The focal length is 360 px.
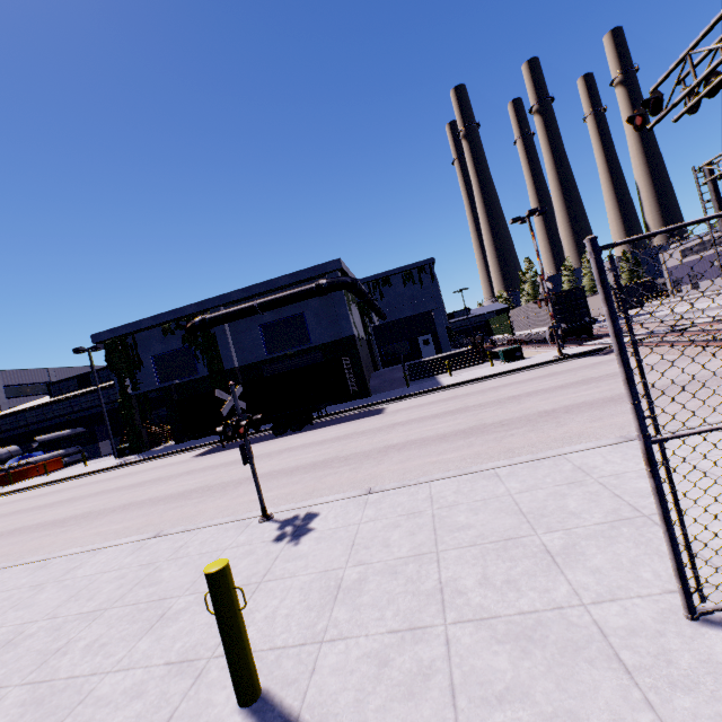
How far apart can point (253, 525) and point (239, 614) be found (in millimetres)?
4394

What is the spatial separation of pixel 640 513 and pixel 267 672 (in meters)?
4.49

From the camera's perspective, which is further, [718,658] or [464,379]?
[464,379]

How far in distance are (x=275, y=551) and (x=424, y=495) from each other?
8.87ft

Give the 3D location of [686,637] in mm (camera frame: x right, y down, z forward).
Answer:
(2435, 2072, 2701)

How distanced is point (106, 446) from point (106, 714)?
48.7 m

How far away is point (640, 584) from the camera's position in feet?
10.8

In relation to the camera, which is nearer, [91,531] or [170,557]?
[170,557]

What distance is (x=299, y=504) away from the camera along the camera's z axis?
7.70 m

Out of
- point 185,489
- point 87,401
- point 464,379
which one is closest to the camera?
point 185,489

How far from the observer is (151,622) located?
4.76 metres

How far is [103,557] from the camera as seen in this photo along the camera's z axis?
25.1ft

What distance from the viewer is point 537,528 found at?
4.61m

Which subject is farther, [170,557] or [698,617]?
[170,557]

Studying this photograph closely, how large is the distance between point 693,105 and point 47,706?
19136 millimetres

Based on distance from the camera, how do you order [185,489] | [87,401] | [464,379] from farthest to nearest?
1. [87,401]
2. [464,379]
3. [185,489]

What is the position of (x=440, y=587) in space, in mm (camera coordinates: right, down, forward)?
(876, 2490, 3975)

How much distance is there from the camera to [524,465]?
6.75 m

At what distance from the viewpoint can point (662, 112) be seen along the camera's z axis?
11336 millimetres

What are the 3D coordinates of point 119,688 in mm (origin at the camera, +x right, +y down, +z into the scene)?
(-2482, 3362, 3703)

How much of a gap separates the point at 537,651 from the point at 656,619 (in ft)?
3.25

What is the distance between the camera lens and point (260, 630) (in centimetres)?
404

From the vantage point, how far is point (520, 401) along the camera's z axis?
44.7 feet
